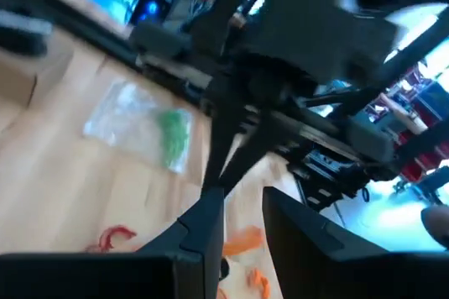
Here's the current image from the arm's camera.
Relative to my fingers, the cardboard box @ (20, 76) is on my left.
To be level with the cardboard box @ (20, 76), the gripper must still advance 21.8 cm.
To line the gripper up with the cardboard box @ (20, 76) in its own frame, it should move 23.8 cm left and 3.3 cm up.
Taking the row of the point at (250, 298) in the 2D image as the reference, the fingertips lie above it.
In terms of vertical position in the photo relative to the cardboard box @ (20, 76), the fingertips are further down.
